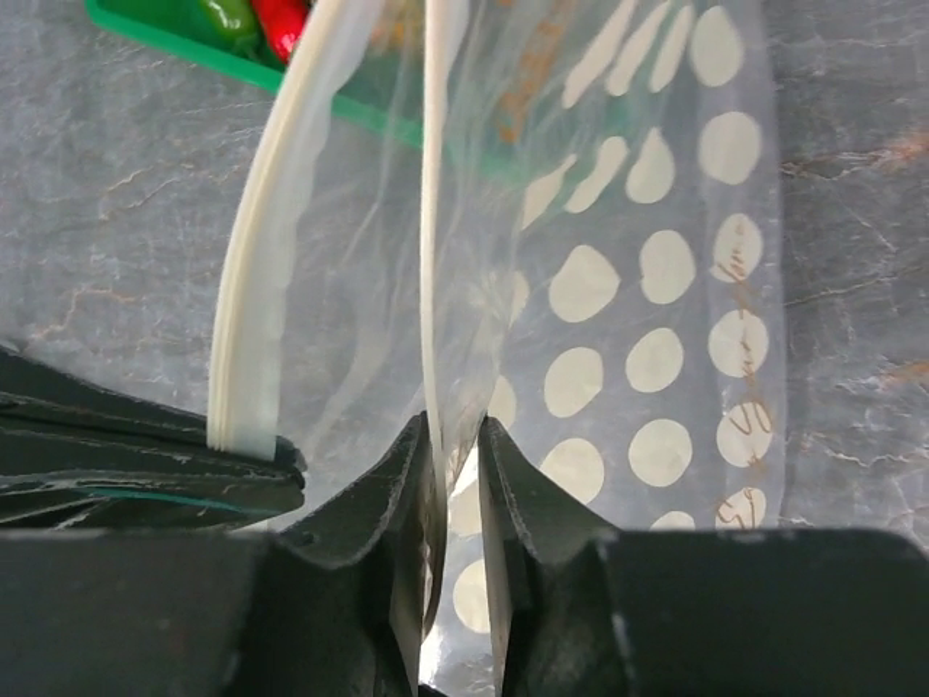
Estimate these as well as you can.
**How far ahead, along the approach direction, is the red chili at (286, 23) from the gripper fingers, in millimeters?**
275

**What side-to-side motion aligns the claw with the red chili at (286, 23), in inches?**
left 3.8

